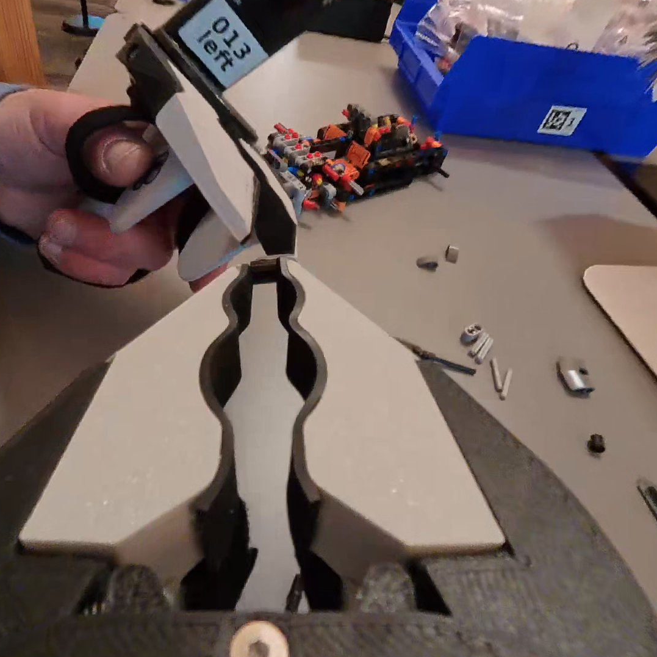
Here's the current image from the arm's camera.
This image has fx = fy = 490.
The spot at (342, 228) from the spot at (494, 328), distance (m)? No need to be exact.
That's roughly 0.14m.

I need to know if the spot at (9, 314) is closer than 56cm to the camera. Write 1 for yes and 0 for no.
1

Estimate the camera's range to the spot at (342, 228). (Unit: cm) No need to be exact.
The spot at (342, 228) sits about 40cm away.

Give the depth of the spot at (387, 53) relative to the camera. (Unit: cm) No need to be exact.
The depth is 71cm.

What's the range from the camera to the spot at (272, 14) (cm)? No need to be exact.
24cm from the camera.

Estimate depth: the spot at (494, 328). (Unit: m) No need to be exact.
Looks like 0.36m.

